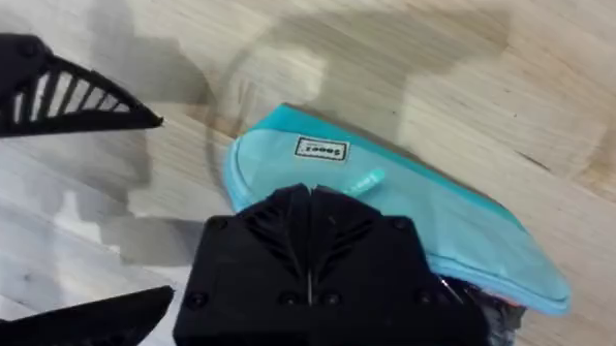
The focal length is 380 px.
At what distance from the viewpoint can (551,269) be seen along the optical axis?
0.235m

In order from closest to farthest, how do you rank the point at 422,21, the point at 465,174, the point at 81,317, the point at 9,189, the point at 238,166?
the point at 81,317, the point at 238,166, the point at 422,21, the point at 465,174, the point at 9,189

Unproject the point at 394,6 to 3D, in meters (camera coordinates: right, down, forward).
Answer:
(0.059, -0.115, 0.259)

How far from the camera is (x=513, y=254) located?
225 mm

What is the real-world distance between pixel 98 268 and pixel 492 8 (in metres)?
0.369

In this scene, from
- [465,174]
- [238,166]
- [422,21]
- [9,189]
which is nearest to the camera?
[238,166]

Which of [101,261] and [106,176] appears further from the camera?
[101,261]

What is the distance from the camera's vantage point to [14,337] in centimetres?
17.7

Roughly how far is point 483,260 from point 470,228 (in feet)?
0.063

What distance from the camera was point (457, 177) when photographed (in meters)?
0.288

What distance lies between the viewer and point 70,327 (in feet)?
0.618

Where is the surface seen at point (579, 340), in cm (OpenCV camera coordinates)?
(22.8, 14.1, 32.0)

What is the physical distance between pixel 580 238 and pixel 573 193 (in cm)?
3.8

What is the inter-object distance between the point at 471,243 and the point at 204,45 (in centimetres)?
22.3

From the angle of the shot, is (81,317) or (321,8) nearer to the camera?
(81,317)

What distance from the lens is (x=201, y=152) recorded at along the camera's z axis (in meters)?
0.294

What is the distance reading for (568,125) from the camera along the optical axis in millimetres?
274

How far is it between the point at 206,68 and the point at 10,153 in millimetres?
177

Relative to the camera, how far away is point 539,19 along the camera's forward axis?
10.08 inches

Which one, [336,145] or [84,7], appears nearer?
[336,145]

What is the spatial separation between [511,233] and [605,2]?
168 mm

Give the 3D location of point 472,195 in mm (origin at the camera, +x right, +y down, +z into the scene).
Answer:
(116, 16, 268)

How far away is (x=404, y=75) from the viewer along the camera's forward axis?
0.887 ft
